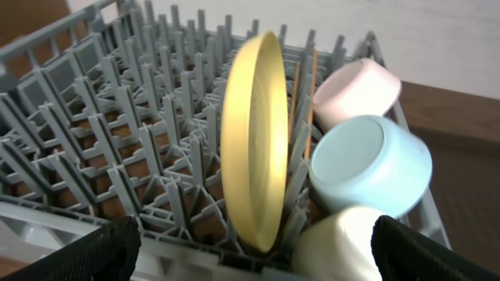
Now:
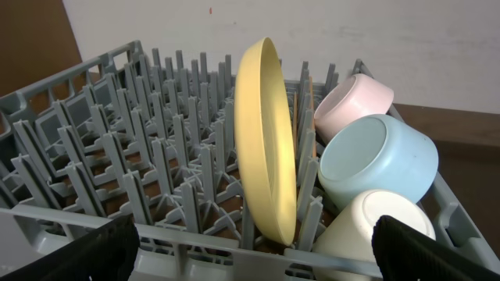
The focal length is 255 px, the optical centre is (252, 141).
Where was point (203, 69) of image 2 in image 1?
[200, 27]
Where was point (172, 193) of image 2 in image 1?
[161, 174]
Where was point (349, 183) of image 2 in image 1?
[338, 189]
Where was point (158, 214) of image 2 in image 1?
[147, 196]
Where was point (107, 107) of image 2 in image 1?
[95, 67]
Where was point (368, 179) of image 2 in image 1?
[357, 189]
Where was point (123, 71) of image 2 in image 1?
[112, 27]
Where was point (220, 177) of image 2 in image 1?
[211, 158]
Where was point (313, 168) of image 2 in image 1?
[304, 167]
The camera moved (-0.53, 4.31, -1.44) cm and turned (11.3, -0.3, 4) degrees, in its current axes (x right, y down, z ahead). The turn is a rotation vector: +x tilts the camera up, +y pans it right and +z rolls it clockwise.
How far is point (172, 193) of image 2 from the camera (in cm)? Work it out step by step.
Same point in image 1: (161, 174)
Lens distortion: small
With the camera's turn undone = (161, 174) rotated by (-11.3, 0.3, -4) degrees = (163, 234)
Disparity in y = 234 − 193 = 41 px
Pixels from centre = 234 − 141 = 93 px
Depth = (focal length × move down − pixels from centre × move ahead) ÷ disparity = (255 × 4.31 − 93 × (-1.44)) ÷ 41 = (1099.05 − (-133.92)) ÷ 41 = 1232.97 ÷ 41 = 30.1 cm
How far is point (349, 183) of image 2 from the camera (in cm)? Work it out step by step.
Same point in image 1: (338, 189)
Lens distortion: small
With the camera's turn undone = (338, 189) rotated by (-11.3, 0.3, -4) degrees = (350, 237)
Disparity in y = 237 − 183 = 54 px
Pixels from centre = 237 − 141 = 96 px
Depth = (focal length × move down − pixels from centre × move ahead) ÷ disparity = (255 × 4.31 − 96 × (-1.44)) ÷ 54 = (1099.05 − (-138.24)) ÷ 54 = 1237.29 ÷ 54 = 22.9 cm
